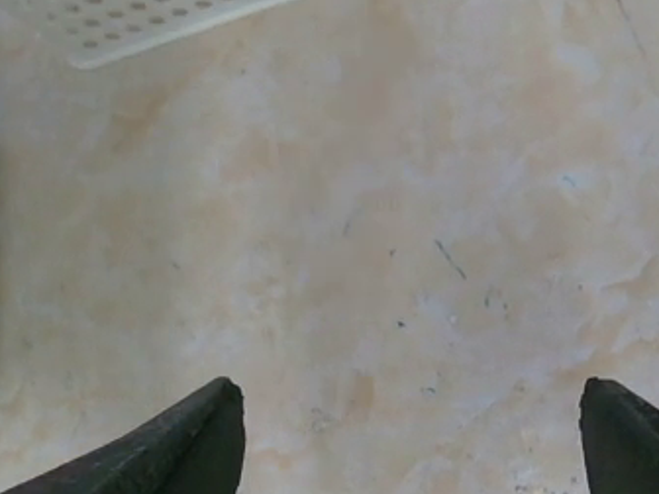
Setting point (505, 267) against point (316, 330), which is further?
point (316, 330)

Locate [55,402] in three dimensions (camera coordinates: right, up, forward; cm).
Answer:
(-15.0, -8.7, 44.4)

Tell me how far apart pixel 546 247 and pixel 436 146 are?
0.075 meters

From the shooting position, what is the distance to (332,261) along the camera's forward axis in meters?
0.388

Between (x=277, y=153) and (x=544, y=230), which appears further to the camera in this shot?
(x=277, y=153)

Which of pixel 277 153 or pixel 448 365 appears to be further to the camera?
pixel 277 153

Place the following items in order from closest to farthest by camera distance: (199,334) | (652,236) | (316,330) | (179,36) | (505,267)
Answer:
(652,236), (505,267), (316,330), (199,334), (179,36)

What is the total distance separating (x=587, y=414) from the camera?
137mm

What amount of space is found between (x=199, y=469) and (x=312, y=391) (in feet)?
0.868

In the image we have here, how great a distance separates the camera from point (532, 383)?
0.336 m

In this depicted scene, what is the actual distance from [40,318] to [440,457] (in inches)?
9.72

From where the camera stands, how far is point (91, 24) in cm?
43.8

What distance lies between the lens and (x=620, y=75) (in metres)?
0.343

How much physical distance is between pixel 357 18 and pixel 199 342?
18.7 cm

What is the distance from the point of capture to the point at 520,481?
1.084ft

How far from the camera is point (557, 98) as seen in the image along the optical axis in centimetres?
35.4

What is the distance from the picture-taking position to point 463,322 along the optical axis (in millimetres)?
354

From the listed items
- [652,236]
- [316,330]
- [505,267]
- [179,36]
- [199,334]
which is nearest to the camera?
[652,236]

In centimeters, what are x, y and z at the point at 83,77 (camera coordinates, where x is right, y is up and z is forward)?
(-14.1, 9.8, 47.6)

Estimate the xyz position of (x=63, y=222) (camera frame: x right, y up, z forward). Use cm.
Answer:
(-15.0, 1.3, 46.3)

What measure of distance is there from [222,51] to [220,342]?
0.521 ft

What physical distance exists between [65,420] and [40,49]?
222 mm

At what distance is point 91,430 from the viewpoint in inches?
16.97
